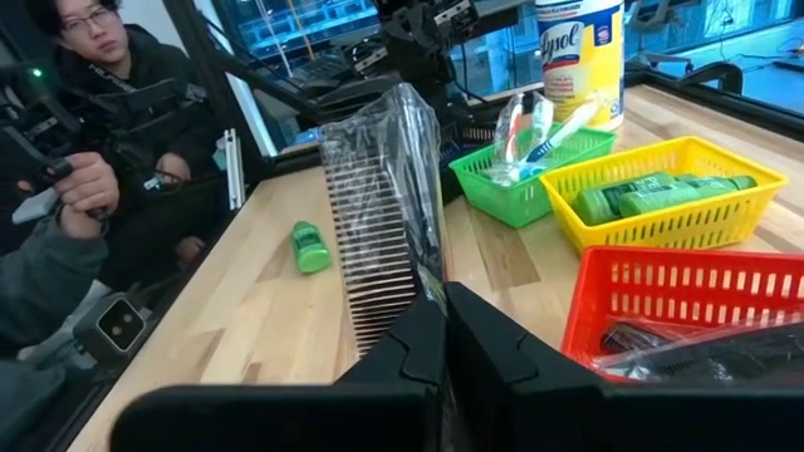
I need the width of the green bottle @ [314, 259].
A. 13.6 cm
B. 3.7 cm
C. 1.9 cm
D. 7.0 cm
B
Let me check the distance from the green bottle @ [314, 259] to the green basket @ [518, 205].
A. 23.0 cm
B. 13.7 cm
A
